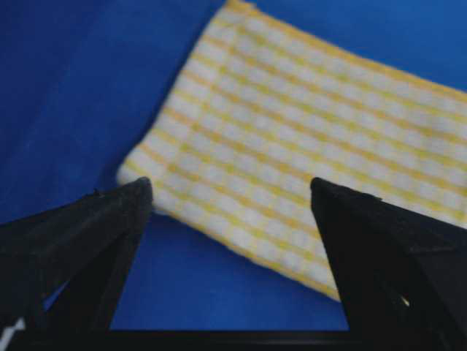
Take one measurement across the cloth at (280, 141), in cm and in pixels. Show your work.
Actual size ≈ 16.8 cm
Endpoints: (171, 91), (462, 225)
Apparent size = √((462 - 171)² + (225 - 91)²) = 320 px
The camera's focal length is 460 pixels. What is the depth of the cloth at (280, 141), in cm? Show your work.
Distance = focal length · actual size / apparent size = 460 · 16.8 / 320 = 24.1 cm
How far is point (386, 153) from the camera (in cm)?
25.3
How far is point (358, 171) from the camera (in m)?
0.250
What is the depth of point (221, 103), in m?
0.258
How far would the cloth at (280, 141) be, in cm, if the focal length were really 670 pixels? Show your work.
Distance = focal length · actual size / apparent size = 670 · 16.8 / 320 = 35.2 cm
